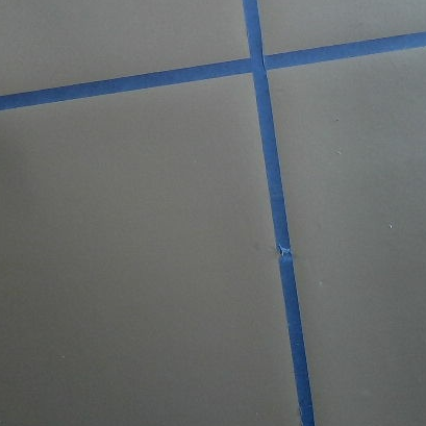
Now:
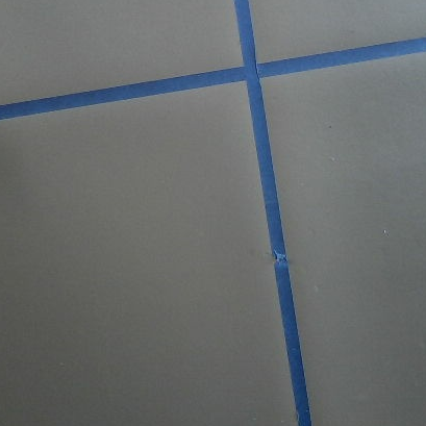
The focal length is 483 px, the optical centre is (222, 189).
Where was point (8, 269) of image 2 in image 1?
[10, 261]
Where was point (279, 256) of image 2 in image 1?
[284, 250]
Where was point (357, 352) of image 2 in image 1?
[361, 348]
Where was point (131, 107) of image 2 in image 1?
[136, 99]
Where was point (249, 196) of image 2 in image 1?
[254, 189]
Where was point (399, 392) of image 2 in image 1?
[403, 388]
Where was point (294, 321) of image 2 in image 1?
[298, 316]
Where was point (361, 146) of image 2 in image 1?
[368, 140]
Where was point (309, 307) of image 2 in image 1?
[314, 302]
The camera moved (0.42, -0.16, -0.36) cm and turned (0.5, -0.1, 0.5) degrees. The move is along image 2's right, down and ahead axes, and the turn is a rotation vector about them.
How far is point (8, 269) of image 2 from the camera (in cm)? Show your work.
Same point in image 1: (10, 261)
Lens distortion: small
Without the rotation = (10, 261) rotated by (-0.5, 0.1, -0.5) degrees = (11, 267)
Parallax in x = 11 - 8 = 3 px, too small to triangulate
Depth by eye ≈ 35.6 cm
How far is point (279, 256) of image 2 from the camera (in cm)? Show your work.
Same point in image 1: (284, 250)
Lens distortion: small
Without the rotation = (284, 250) rotated by (-0.5, 0.1, -0.5) degrees = (285, 254)
Parallax in x = 285 - 279 = 6 px, too small to triangulate
Depth by eye ≈ 35.2 cm
